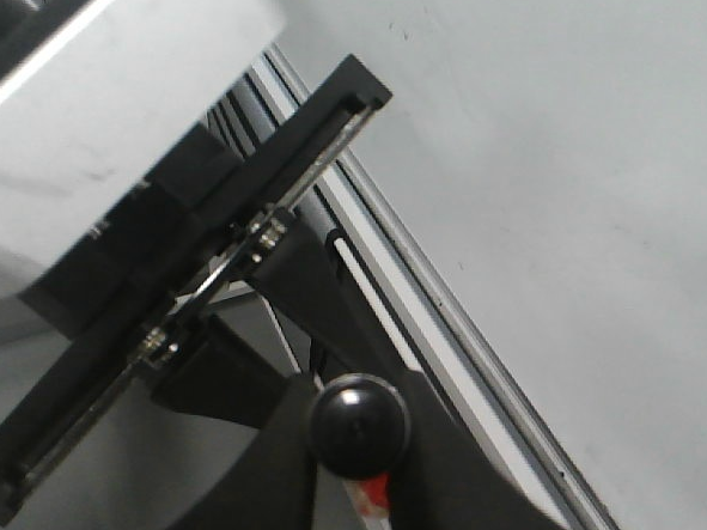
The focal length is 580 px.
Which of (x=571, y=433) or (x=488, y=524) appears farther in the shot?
(x=571, y=433)

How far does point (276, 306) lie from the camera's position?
0.15 m

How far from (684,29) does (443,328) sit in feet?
0.86

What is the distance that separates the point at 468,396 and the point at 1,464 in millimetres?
291

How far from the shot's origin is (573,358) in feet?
0.93

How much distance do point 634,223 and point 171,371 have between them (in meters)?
0.18

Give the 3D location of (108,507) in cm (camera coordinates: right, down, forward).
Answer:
(-41.7, 41.3, 101.4)

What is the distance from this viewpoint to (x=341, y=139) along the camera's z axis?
16.6 centimetres

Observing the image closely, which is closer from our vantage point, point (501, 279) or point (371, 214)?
point (501, 279)

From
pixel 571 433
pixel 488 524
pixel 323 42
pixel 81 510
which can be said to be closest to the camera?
pixel 488 524

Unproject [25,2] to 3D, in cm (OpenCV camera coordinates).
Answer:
(-5.4, -4.3, 9.8)

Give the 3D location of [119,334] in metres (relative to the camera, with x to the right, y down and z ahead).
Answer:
(-0.057, 0.017, 0.144)

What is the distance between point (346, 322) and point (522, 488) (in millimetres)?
248

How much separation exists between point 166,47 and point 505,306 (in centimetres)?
27.2

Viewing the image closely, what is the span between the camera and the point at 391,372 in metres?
0.17

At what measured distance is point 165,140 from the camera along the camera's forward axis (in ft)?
0.29

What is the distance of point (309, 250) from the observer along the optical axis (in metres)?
0.15

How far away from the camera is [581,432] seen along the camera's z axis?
29.4 cm

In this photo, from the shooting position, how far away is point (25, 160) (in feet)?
0.24

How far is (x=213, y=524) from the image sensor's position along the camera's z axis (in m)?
0.07

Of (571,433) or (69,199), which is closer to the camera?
(69,199)

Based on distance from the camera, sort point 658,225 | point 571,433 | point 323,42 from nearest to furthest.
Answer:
point 658,225
point 571,433
point 323,42

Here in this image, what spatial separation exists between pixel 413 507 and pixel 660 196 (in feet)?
0.60
